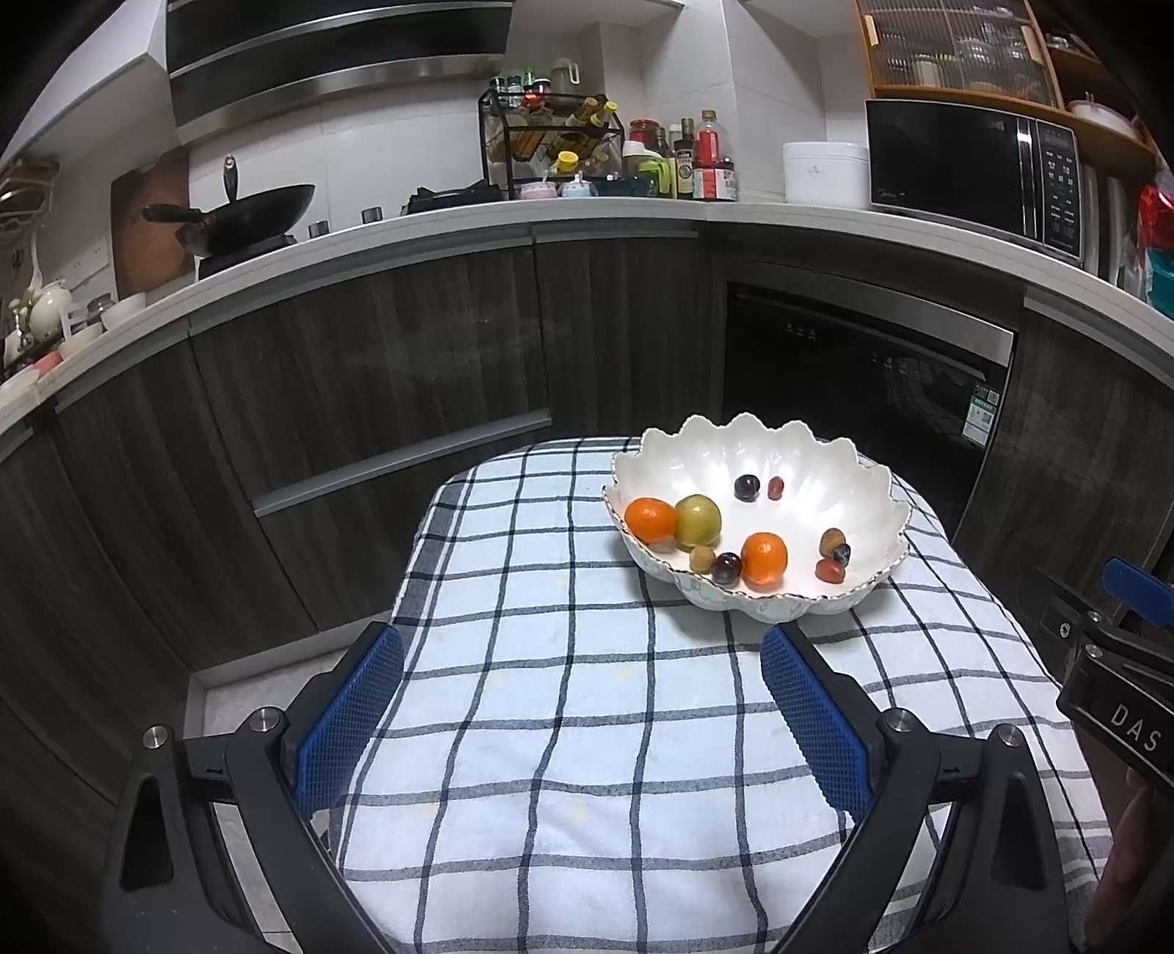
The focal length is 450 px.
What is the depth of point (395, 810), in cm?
21.4
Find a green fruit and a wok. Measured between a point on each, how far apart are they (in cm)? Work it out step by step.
Green fruit: at (698, 518), depth ≈ 38.9 cm
Wok: at (250, 220), depth ≈ 54.5 cm
Offset in the image plane ≈ 89.7 cm
Depth offset = 54.5 − 38.9 = 15.6 cm
Straight-line distance = √(offset in the image plane² + depth offset²) = √(89.7² + 15.6²) = 91.0 cm
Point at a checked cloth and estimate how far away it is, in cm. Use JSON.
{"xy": [585, 770], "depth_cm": 24.5}
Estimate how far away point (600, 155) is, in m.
0.92
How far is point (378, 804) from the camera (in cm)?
21.5
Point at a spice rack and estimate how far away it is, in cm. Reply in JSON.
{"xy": [511, 133], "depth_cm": 82.9}
